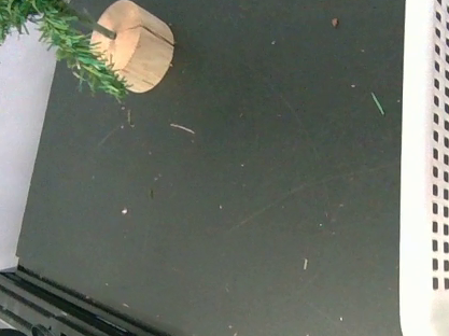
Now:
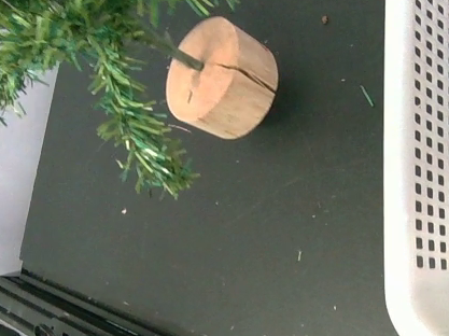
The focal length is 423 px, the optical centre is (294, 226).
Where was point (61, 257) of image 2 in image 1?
[59, 255]
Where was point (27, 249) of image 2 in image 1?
[23, 245]
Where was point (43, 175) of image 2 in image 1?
[41, 170]
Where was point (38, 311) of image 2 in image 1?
[35, 310]
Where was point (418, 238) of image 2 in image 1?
[434, 258]
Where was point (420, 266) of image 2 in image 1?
[435, 287]
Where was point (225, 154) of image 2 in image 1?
[230, 157]
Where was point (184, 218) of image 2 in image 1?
[187, 220]
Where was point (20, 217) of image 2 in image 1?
[17, 211]
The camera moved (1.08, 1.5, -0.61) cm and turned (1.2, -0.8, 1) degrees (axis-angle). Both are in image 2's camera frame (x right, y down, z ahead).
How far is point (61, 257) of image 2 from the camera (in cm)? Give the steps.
In image 1: (59, 255)
Lens distortion: small
Corrected for the turn = (59, 255) rotated by (-1.2, 0.8, -1) degrees = (67, 268)
Disparity in y = 268 - 257 = 11 px
Pixels from centre = 268 - 226 = 42 px
Depth = (focal length × move down - pixels from centre × move ahead) / disparity = (423 × 1.5 - 42 × (-0.61)) / 11 = (634.5 - (-25.62)) / 11 = 660.12 / 11 = 60.0 cm
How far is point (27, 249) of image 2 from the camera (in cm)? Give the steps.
In image 1: (23, 245)
Lens distortion: too large to triangulate
Depth by eye ≈ 66.0 cm
